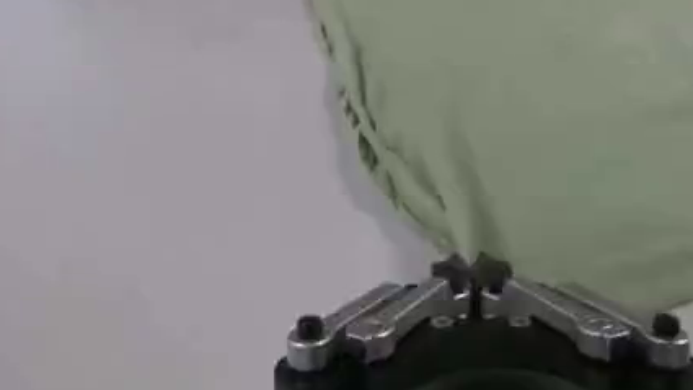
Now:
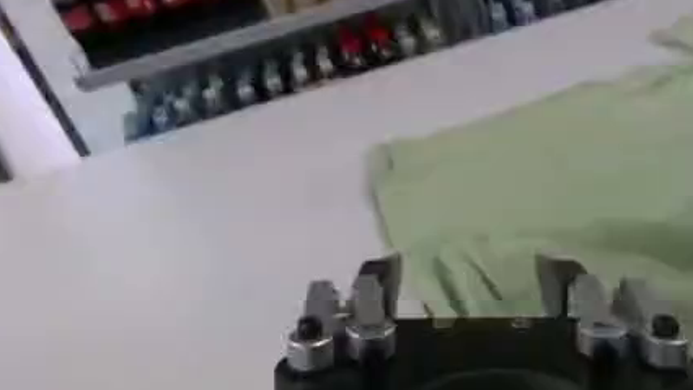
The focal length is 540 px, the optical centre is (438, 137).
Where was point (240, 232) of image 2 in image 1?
[106, 43]
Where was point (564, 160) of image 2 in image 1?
[512, 87]
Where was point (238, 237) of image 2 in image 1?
[102, 47]
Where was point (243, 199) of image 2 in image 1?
[126, 11]
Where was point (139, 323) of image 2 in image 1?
out of view
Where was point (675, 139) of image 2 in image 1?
[636, 105]
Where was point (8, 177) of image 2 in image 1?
out of view
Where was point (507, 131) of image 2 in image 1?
[460, 39]
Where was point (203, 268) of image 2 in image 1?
[41, 67]
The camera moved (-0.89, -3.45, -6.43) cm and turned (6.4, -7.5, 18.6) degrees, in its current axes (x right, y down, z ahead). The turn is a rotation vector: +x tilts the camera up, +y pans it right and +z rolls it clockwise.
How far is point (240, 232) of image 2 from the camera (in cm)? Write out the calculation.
In image 1: (106, 43)
Lens distortion: small
Without the rotation = (106, 43) rotated by (-6.4, 7.5, -18.6) degrees = (194, 199)
Disparity in x = 194 - 240 = -46 px
Pixels from centre = 194 - 438 = -244 px
Depth = (focal length × move right - pixels from centre × move ahead) / disparity = (540 × (-0.89) - (-244) × (-6.43)) / (-46) = (-480.6 - 1568.92) / (-46) = -2049.52 / (-46) = 44.6 cm
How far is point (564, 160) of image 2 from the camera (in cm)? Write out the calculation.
In image 1: (512, 87)
Lens distortion: small
Without the rotation = (512, 87) rotated by (-6.4, 7.5, -18.6) degrees = (573, 113)
Disparity in y = 113 - 160 = -47 px
Pixels from centre = 113 - 137 = -24 px
Depth = (focal length × move down - pixels from centre × move ahead) / disparity = (540 × (-3.45) - (-24) × (-6.43)) / (-47) = (-1863 - 154.32) / (-47) = -2017.32 / (-47) = 42.9 cm
